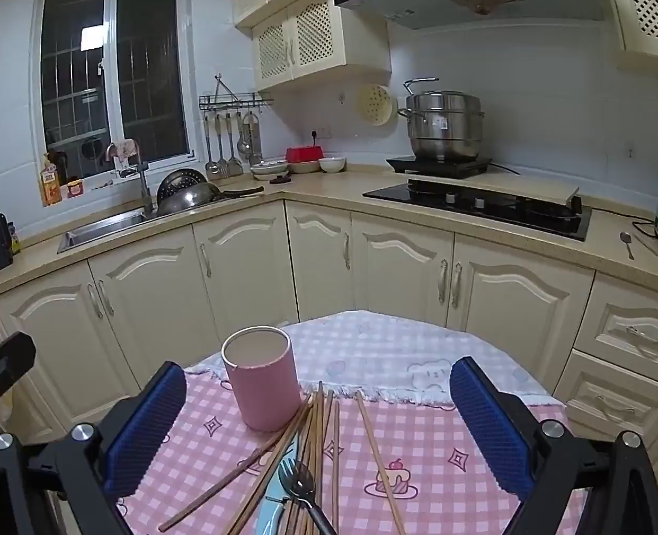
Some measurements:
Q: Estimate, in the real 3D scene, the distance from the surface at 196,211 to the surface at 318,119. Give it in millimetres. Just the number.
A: 1098
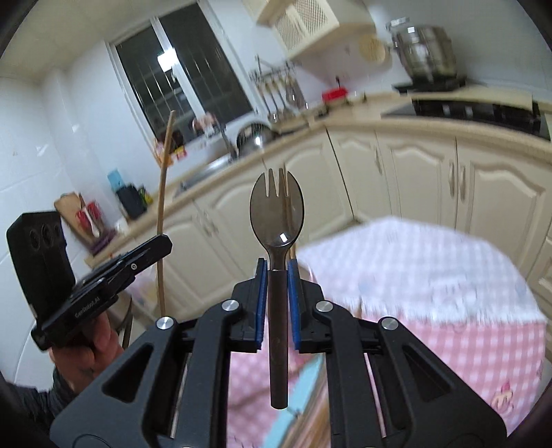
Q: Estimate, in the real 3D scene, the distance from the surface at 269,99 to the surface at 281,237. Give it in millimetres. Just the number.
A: 1717
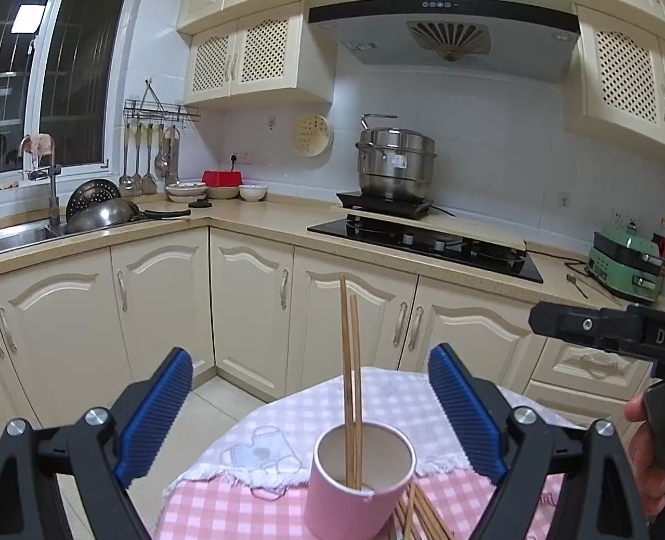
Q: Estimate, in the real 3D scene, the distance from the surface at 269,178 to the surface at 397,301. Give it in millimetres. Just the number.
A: 1137
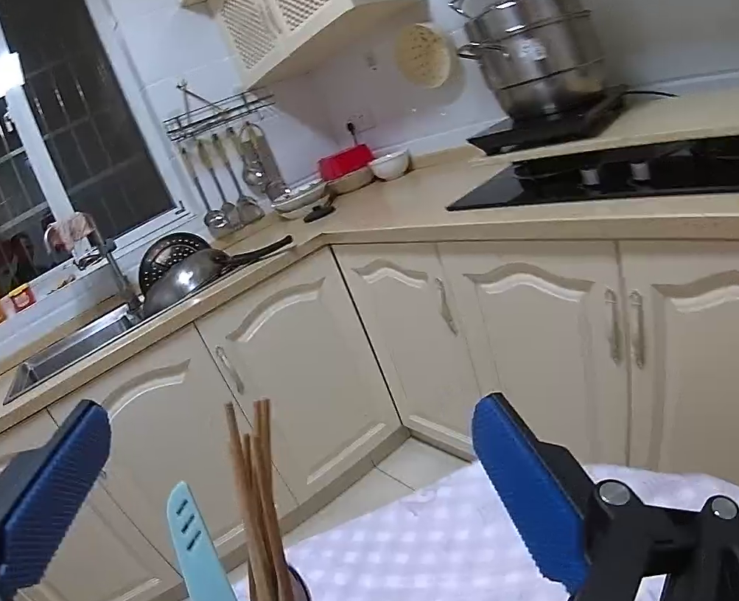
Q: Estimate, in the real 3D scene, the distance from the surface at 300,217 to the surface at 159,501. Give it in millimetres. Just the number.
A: 1063
